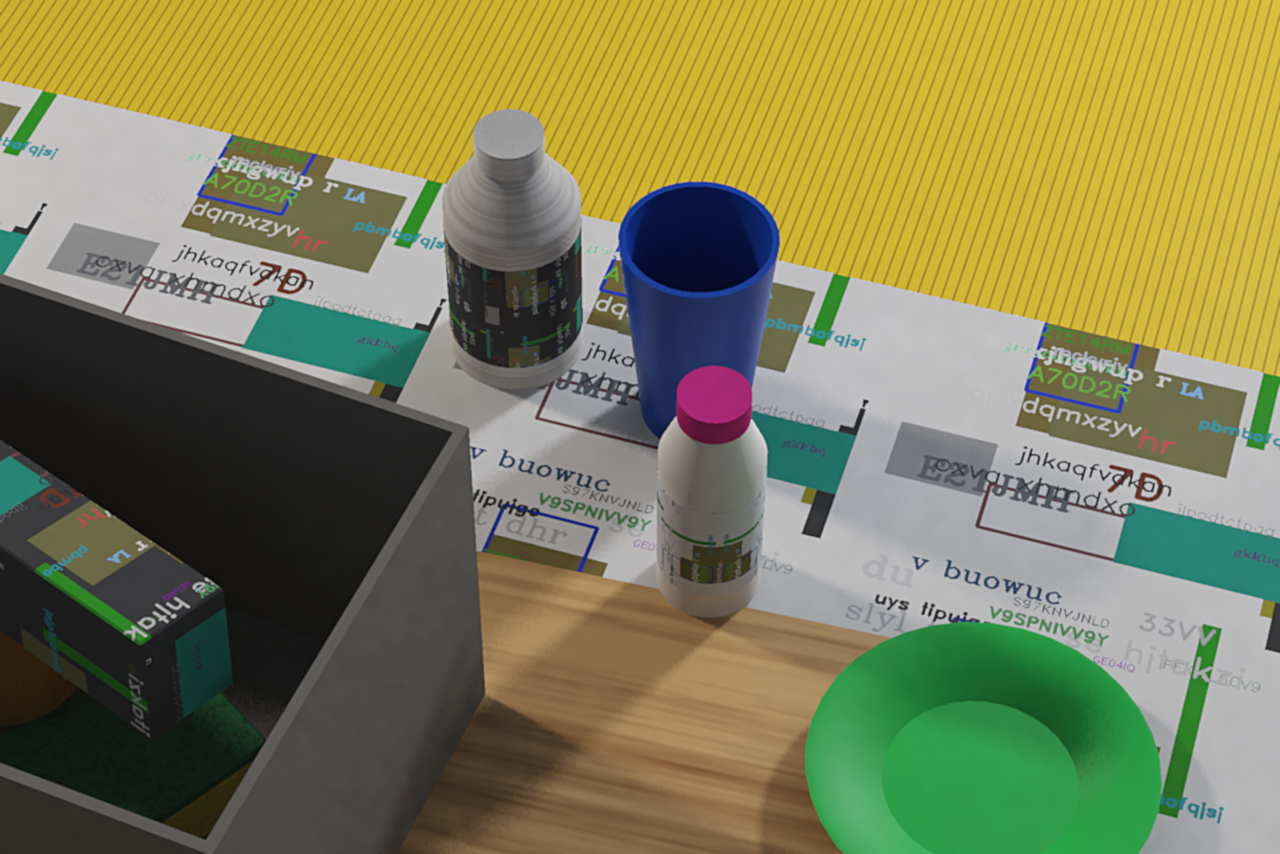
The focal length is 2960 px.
Depth to the cup near [694, 258], please. Answer in a sentence.
=> That's 1.29 meters.
Where along the depth axis is the spot at [272, 716], counting from the camera? Answer in a sentence.
=> The depth is 1.21 meters.
How far off is the plate near [981, 749] from whoever took this picture? Tell me briefly.
=> 1.20 meters from the camera.
How far from the camera would you say the bottle near [513, 257] is? Answer in a sentence.
=> It's about 1.26 meters away.
